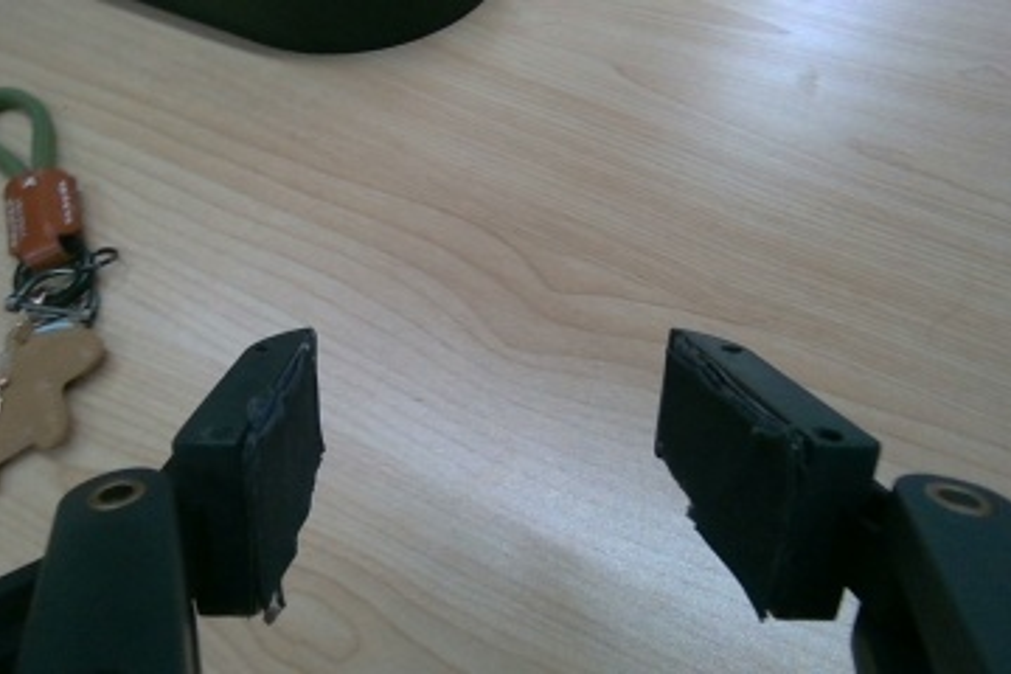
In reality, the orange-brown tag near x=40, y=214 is 2.6 cm wide.
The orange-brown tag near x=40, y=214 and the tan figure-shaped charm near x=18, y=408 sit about 7.1 cm from each other.
